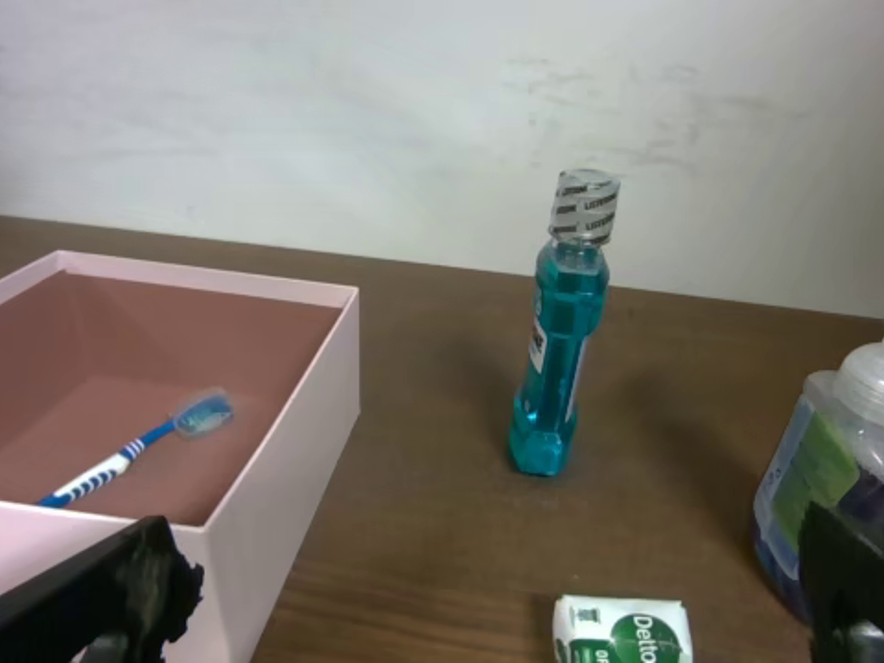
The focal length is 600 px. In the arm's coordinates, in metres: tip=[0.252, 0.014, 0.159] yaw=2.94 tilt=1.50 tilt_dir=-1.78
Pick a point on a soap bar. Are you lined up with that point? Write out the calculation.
Soap bar: pixel (606, 628)
Where the gripper would land if lowered vertically: below the picture
Offset right in the picture ≈ 0.069 m
Offset up in the picture ≈ 0.088 m
Picture right, in the arm's axes = (cos(yaw), sin(yaw)) = (cos(2.94), sin(2.94)) = (-0.980, 0.200)
Picture up, in the arm's axes = (-sin(yaw), cos(yaw)) = (-0.200, -0.980)
Move = offset right × picture right + offset up × picture up = 0.069 × (-0.980, 0.200) + 0.088 × (-0.200, -0.980) = (-0.085, -0.072) m
Target = tip + move = (0.252, 0.014) + (-0.085, -0.072) = (0.167, -0.058) m
Distance to move = √((-0.085)² + (-0.072)²) = 0.111 m
Lined up (within 0.02 m)? 0.111 ≥ 0.02, so no
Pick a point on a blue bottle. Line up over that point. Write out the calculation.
Blue bottle: pixel (569, 266)
Where the gripper would land if lowered vertically: below the picture
Offset right in the picture ≈ 0.054 m
Offset up in the picture ≈ 0.212 m
Picture right, in the arm's axes = (cos(yaw), sin(yaw)) = (cos(2.94), sin(2.94)) = (-0.980, 0.200)
Picture up, in the arm's axes = (-sin(yaw), cos(yaw)) = (-0.200, -0.980)
Move = offset right × picture right + offset up × picture up = 0.054 × (-0.980, 0.200) + 0.212 × (-0.200, -0.980) = (-0.095, -0.197) m
Target = tip + move = (0.252, 0.014) + (-0.095, -0.197) = (0.157, -0.183) m
Distance to move = √((-0.095)² + (-0.197)²) = 0.219 m
Lined up already (within 0.02 m)? 0.219 ≥ 0.02, so no
